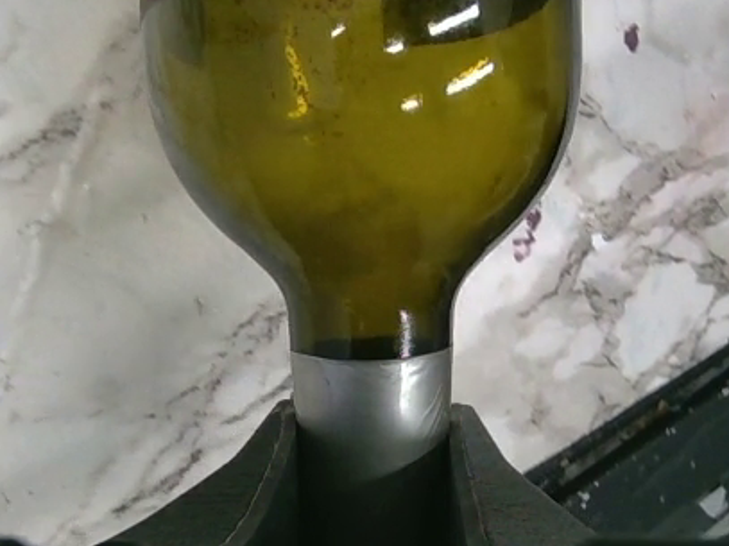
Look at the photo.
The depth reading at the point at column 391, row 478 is 114 mm.
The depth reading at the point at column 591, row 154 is 262 mm.
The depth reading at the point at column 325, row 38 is 93 mm.
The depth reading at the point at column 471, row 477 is 97 mm.
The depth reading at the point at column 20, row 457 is 196 mm.
